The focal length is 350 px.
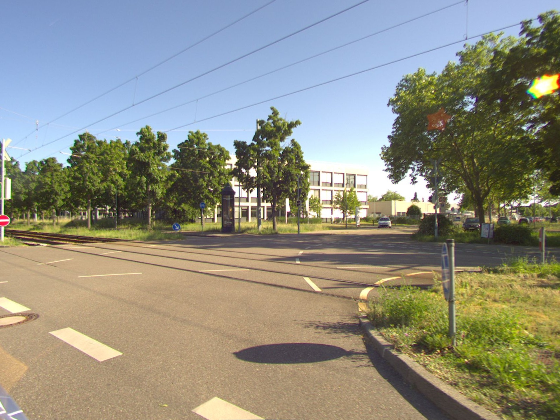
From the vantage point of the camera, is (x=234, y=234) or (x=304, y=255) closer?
(x=304, y=255)

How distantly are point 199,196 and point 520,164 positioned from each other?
30277 mm

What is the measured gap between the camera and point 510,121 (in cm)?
2562

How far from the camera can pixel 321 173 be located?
79.1 meters

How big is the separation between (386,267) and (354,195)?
63.0 metres

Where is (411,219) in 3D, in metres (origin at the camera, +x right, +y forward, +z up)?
(28.92, 78.16, -1.95)

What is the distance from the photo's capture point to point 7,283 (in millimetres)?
7790

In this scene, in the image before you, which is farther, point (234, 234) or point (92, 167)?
point (234, 234)

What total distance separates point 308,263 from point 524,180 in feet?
58.8

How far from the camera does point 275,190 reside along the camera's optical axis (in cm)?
3528

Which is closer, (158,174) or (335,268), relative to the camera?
(335,268)

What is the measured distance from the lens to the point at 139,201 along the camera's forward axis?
4960 cm

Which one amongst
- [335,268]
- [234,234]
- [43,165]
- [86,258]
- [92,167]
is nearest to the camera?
[335,268]

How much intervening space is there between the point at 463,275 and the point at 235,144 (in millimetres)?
27905

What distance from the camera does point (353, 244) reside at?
23.1 metres

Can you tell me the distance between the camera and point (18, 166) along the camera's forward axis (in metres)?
56.1

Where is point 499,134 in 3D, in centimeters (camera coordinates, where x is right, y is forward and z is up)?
(1662, 2723, 555)

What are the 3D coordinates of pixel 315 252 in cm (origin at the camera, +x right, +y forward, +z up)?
(161, 1614, -188)

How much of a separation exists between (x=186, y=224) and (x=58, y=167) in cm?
2250

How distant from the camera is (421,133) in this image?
23.3 metres

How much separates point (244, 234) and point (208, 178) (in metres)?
14.8

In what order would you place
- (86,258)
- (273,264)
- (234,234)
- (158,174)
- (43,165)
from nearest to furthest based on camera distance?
(273,264) < (86,258) < (158,174) < (234,234) < (43,165)

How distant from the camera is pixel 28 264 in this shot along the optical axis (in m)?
11.1
